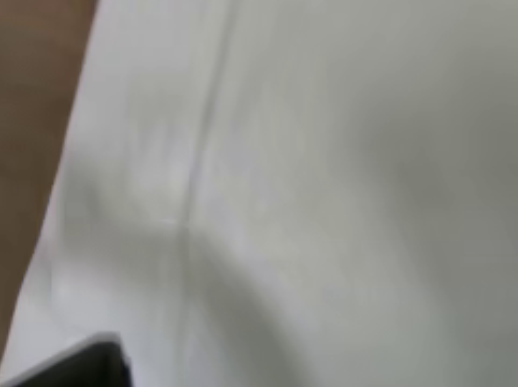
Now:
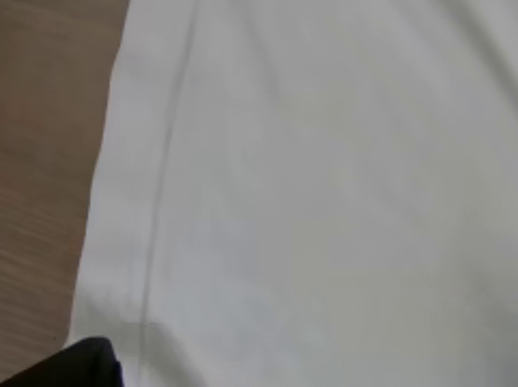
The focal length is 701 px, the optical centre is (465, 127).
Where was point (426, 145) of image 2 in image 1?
out of view
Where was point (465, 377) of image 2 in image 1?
[372, 1]
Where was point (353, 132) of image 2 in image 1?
out of view
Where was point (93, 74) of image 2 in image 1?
out of view
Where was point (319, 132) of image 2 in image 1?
out of view
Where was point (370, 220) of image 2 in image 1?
out of view
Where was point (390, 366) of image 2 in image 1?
out of view
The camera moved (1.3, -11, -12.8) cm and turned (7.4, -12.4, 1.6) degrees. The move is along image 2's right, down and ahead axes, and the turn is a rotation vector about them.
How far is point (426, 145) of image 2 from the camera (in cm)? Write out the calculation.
Same point in image 1: out of view, so can't triangulate
Estimated depth: about 28.4 cm
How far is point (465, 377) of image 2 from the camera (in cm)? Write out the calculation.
Same point in image 1: (372, 1)
Lens distortion: small
Without the rotation = (372, 1) rotated by (-7.4, 12.4, -1.6) degrees = (523, 94)
Parallax in y = 94 - 377 = -283 px
Pixels from centre = 94 - 127 = -33 px
Depth = (focal length * move down - pixels from centre * move ahead) / parallax = (701 * (-11) - (-33) * (-12.8)) / (-283) = (-7711 - 422.4) / (-283) = -8133.4 / (-283) = 28.7 cm
